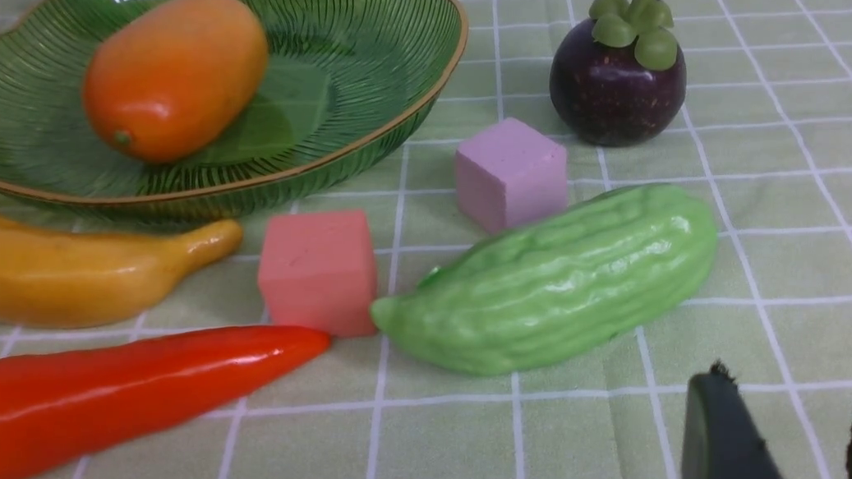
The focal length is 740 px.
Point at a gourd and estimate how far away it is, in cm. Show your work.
Location: (553, 275)
Endpoints: (403, 349), (714, 224)
Span in pixels = √((714 − 403)² + (349 − 224)²) = 335 px
Actual span ≈ 12.1 cm
Depth = focal length × actual span ÷ span in pixels = 740 × 12.1 ÷ 335 = 26.7 cm
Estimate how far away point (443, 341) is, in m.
0.24
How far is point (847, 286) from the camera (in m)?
0.30
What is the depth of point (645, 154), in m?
0.37
